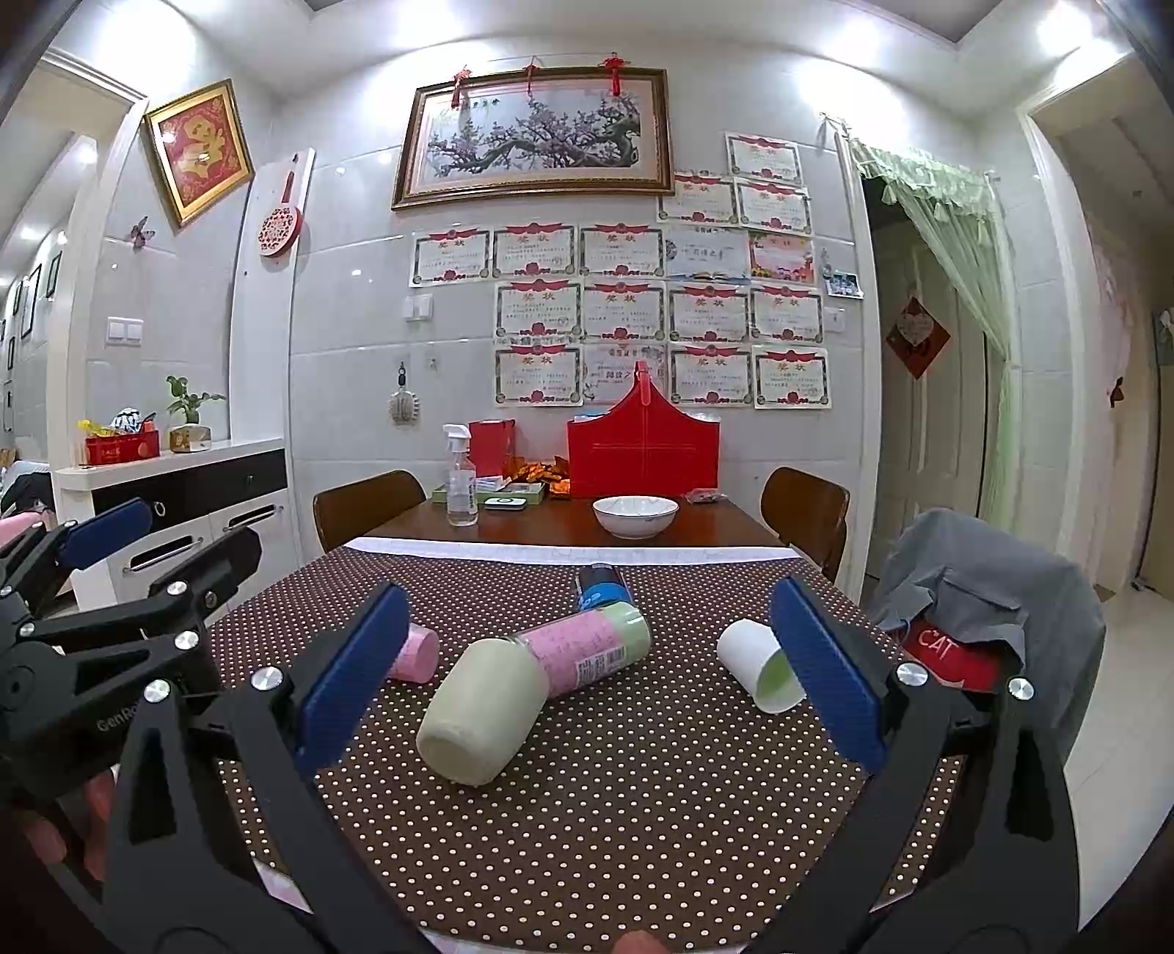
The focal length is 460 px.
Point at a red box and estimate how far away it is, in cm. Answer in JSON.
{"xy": [643, 448], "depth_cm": 119.3}
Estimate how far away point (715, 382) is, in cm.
136.9
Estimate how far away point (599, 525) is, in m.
0.94
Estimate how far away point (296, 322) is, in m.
1.39
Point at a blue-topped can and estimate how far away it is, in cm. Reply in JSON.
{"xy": [602, 584], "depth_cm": 48.3}
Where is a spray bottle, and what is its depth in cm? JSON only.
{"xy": [461, 489], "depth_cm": 94.0}
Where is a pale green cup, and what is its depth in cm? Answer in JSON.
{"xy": [481, 710], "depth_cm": 26.2}
